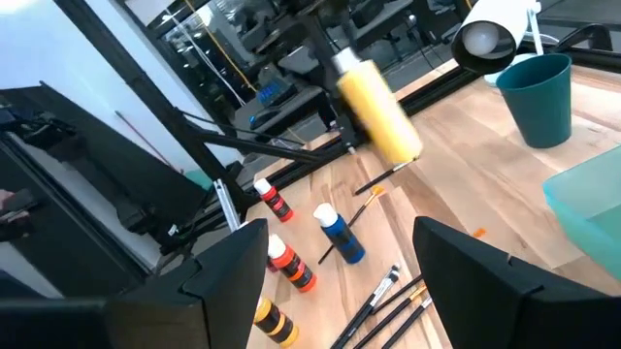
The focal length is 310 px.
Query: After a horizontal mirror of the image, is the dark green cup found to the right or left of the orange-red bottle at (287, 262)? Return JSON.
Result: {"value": "left"}
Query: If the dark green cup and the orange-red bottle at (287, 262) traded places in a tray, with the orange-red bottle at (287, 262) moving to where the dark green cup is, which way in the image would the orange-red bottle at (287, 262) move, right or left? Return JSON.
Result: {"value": "right"}
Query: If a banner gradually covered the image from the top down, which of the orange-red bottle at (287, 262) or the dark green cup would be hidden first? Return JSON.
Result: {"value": "the dark green cup"}
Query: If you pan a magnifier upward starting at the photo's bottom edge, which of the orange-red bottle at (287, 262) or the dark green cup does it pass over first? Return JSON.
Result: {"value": "the orange-red bottle"}
